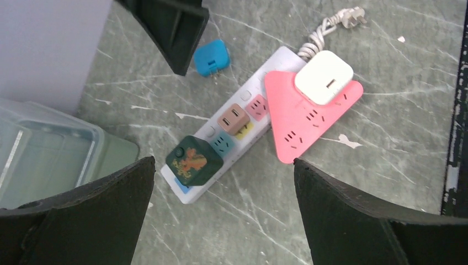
The grey-white adapter plug located at (322, 78) is roughly 7 cm across.
From the image, the width of the blue folding plug located at (212, 59) is estimated at 7 cm.
The camera sees the dark green cube at a depth of 33 cm.
